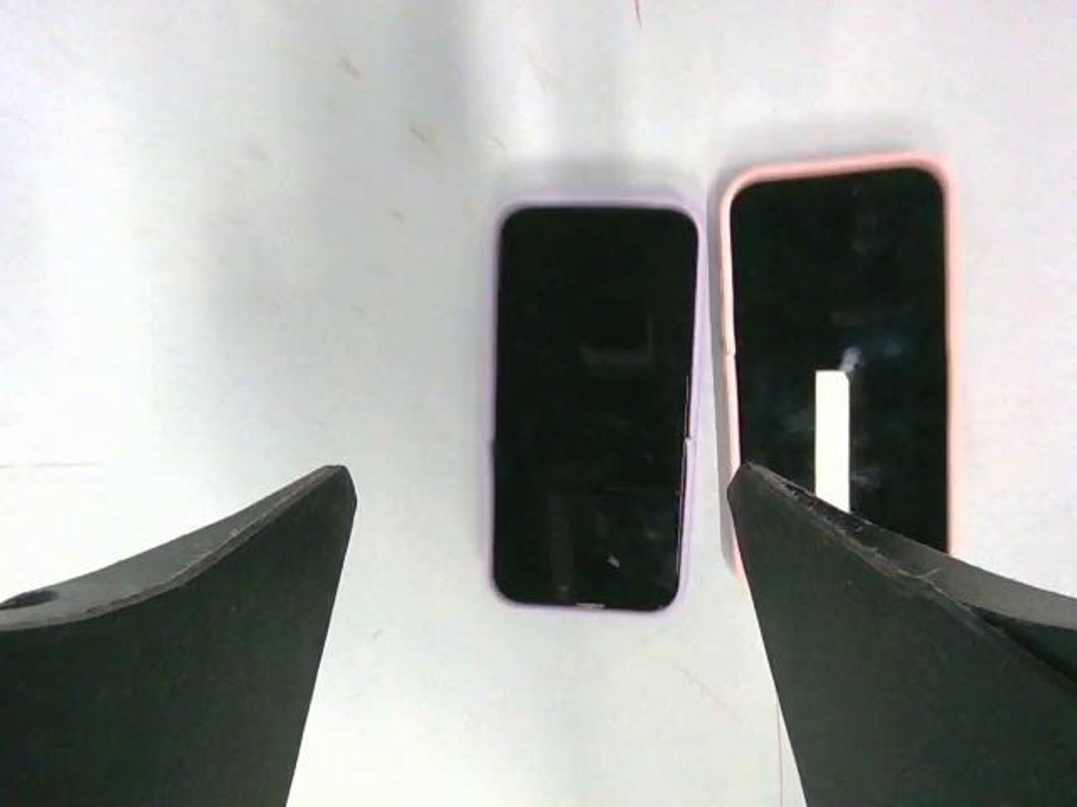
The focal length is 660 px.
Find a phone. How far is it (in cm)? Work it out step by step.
Location: (594, 404)
Edges: (582, 607), (601, 205)
Size in the image = sqrt((601 - 582)^2 + (607 - 205)^2) = 402 px
Real size: about 15.2 cm
Depth = focal length * real size / size in the image = 660 * 15.2 / 402 = 25.0 cm
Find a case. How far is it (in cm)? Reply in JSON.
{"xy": [838, 337], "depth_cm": 23.4}
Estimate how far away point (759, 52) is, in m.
0.233
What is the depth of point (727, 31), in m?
0.233
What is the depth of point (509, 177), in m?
0.247
